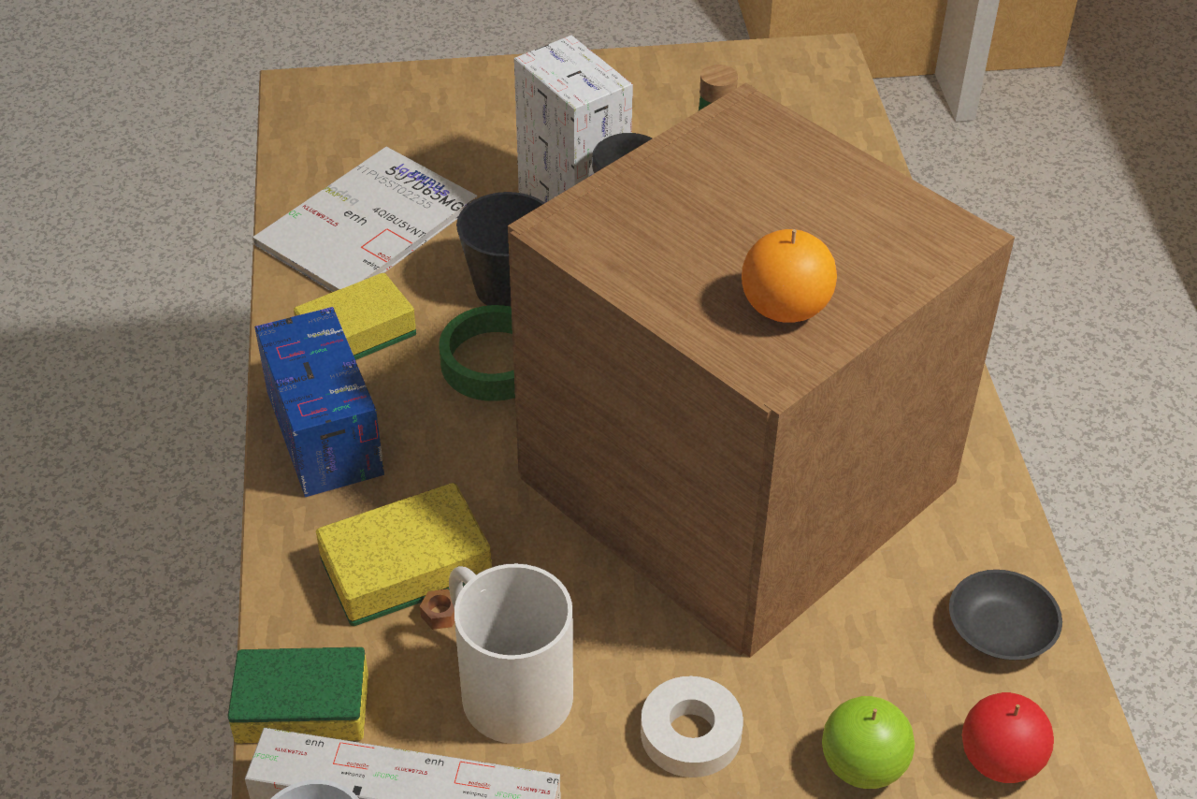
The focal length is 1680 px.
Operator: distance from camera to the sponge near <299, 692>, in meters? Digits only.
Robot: 1.17
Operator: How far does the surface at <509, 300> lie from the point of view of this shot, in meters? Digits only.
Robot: 1.48
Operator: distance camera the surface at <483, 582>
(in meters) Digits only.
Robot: 1.16
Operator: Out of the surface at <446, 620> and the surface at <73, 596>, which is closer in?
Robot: surface at <446, 620>
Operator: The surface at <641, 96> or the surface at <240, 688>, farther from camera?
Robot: surface at <641, 96>
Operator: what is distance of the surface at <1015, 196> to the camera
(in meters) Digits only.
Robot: 2.72
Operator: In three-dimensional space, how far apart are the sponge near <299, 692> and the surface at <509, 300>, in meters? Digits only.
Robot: 0.45
